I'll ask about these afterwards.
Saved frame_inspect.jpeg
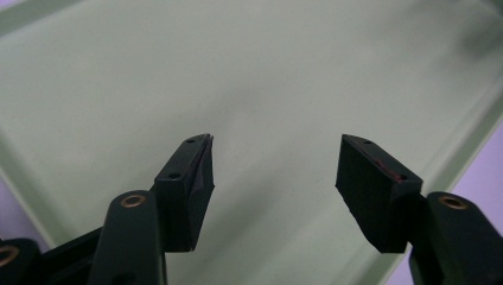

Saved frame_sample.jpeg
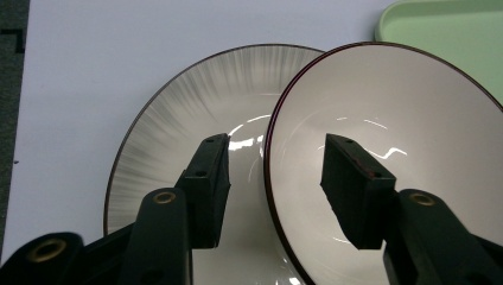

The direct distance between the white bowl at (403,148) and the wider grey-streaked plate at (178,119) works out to 0.18 metres.
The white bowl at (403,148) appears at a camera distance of 0.20 metres.
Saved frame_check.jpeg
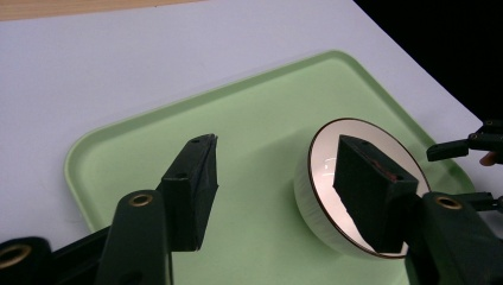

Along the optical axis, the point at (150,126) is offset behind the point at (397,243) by 0.19 metres.
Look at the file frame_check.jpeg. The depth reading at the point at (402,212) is 0.07 metres.
